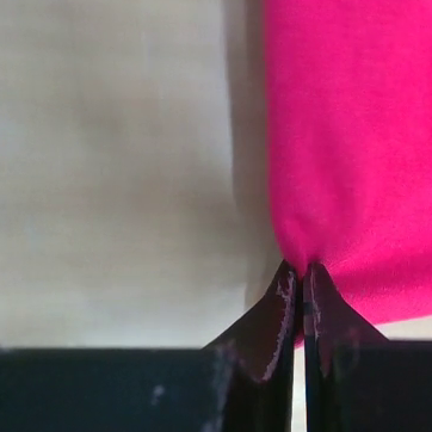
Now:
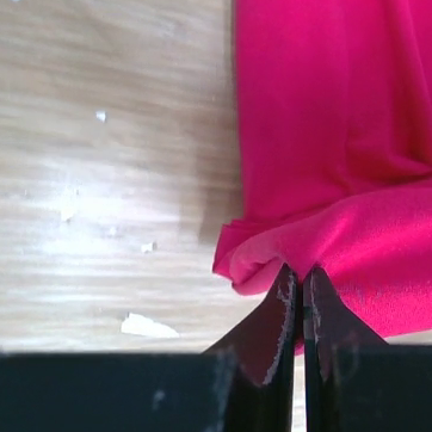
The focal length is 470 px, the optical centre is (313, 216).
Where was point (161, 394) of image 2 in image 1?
on the gripper
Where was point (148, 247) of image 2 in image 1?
hidden
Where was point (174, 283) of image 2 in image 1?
hidden
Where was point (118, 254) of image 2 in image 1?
hidden
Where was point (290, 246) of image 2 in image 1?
moved
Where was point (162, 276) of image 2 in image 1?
hidden
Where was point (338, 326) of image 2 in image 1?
on the gripper
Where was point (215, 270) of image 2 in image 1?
hidden
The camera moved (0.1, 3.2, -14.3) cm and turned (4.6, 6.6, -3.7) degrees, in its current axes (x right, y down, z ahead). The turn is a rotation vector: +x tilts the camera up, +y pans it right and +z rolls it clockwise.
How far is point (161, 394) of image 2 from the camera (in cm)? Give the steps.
In image 1: it moves with the camera, so can't triangulate
Depth by eye: about 3.2 cm
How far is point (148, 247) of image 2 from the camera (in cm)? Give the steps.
In image 1: hidden, so can't triangulate
Depth by eye: about 26.6 cm
